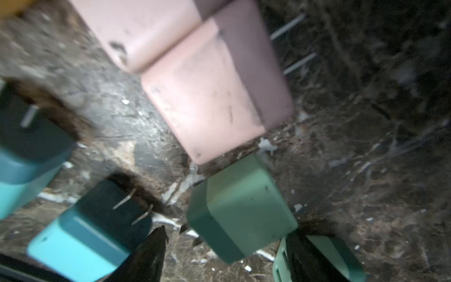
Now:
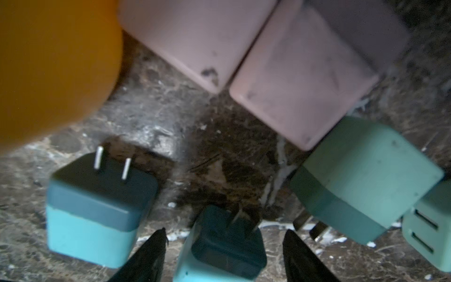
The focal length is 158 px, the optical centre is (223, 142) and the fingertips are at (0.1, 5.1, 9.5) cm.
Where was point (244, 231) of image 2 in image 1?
[132, 219]
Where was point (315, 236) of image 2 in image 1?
[196, 244]
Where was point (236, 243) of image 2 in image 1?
[112, 225]
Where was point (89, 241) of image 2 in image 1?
out of view
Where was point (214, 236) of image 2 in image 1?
[88, 211]
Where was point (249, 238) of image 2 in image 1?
[133, 226]
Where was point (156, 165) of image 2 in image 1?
[61, 115]
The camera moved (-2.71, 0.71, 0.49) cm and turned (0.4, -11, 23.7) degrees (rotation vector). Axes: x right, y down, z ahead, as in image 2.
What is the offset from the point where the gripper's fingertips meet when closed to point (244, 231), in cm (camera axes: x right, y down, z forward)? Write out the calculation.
Match in image 1: (132, 219)
Lens distortion: small
With the camera's turn undone = (132, 219) rotated by (-0.4, 11, -23.7) degrees = (203, 238)
Parallax in x = 203 - 244 = -41 px
Pixels from centre = 203 - 223 = -20 px
Depth = (focal length × move right - pixels from centre × move ahead) / parallax = (158 × (-2.71) - (-20) × 0.49) / (-41) = (-428.18 - (-9.8)) / (-41) = -418.38 / (-41) = 10.2 cm
Right of the camera ≈ 1.4 cm
Down from the camera ≈ 5.3 cm
From the fingertips = (right, down, depth) - fingertips = (1.4, 5.3, 10.2) - (0.1, 5.1, 9.5) = (1.3, 0.2, 0.7) cm
Between the fingers? yes
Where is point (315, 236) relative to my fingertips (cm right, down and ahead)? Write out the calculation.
Match in image 1: (196, 244)
Lens distortion: small, but non-square pixels can throw off triangulation
Depth ≈ 9.0 cm
Right of the camera ≈ 5.3 cm
Down from the camera ≈ 5.0 cm
From the fingertips = (right, down, depth) - fingertips = (5.3, 5.0, 9.0) - (0.1, 5.1, 9.5) = (5.2, -0.1, -0.5) cm
Between the fingers? no
